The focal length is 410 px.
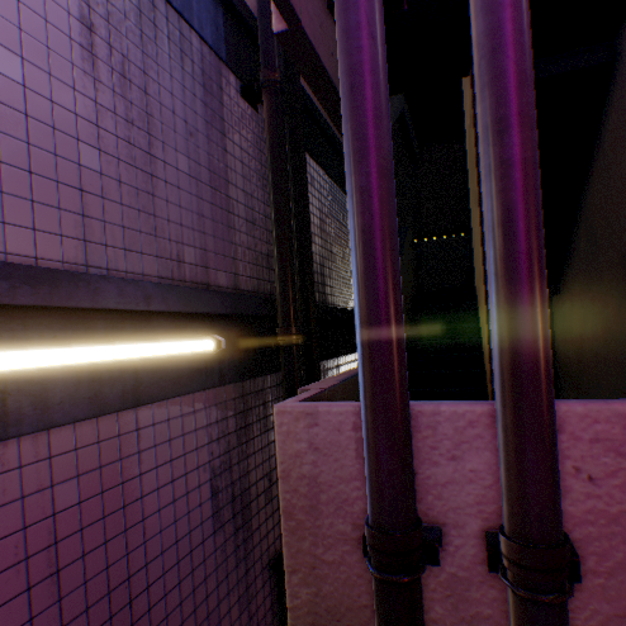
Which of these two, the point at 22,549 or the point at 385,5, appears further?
the point at 385,5

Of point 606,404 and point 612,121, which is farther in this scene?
point 612,121

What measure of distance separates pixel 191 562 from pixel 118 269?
6.83 feet

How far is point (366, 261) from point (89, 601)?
88.4 inches

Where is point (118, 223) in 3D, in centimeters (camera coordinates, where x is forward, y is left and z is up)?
(253, 117, 53)

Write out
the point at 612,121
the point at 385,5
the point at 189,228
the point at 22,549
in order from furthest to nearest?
the point at 612,121 → the point at 189,228 → the point at 385,5 → the point at 22,549

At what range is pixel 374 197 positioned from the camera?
1.64m

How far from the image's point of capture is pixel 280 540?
160 inches

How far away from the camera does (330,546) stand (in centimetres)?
211

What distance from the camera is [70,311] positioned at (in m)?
2.15

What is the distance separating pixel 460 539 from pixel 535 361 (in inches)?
40.7

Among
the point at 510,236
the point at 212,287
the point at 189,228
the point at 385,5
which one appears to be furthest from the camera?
the point at 212,287

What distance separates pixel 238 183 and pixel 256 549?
3.42 meters

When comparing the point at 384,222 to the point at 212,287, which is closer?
the point at 384,222

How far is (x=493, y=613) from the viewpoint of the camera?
1.81 metres

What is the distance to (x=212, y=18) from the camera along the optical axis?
3744mm

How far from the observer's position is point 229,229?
3722mm

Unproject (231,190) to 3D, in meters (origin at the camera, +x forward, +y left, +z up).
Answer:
(3.81, 0.74, 1.10)

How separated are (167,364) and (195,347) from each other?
0.80 ft

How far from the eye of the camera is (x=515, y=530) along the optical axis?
1429mm

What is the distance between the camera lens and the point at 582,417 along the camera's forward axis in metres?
1.72

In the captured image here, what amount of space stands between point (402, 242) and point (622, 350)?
3946 mm

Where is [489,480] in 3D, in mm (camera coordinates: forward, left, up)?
(1840, -836, -795)
